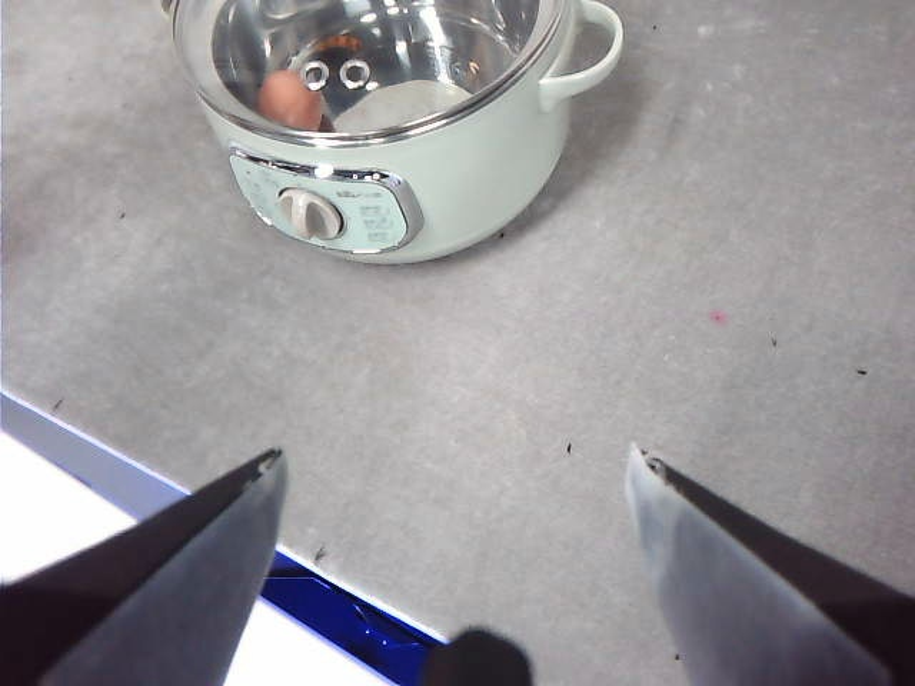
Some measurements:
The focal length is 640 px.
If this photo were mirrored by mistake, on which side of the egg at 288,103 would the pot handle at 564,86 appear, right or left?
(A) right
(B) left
(B)
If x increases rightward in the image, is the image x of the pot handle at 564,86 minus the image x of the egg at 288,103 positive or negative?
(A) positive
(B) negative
(A)
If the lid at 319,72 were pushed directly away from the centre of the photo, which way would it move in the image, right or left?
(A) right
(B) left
(B)
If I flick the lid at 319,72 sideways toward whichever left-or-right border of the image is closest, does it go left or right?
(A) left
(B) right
(A)
